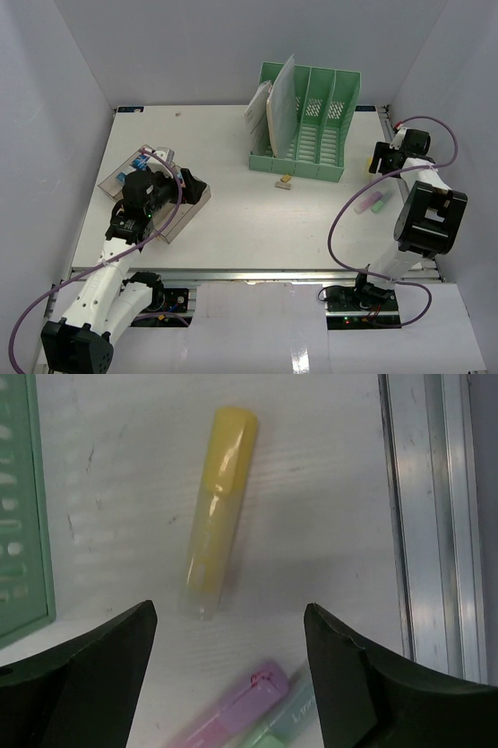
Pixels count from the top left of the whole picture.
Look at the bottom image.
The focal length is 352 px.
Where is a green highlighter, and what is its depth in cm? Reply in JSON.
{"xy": [275, 733], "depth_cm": 21.2}
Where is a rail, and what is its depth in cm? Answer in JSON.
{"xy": [427, 505], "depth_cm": 20.2}
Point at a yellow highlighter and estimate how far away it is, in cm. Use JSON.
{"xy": [217, 514], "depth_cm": 19.1}
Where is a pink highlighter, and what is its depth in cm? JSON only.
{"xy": [217, 724], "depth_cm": 21.6}
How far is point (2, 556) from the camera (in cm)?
17.9
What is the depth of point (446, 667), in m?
0.22
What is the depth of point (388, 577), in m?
0.20
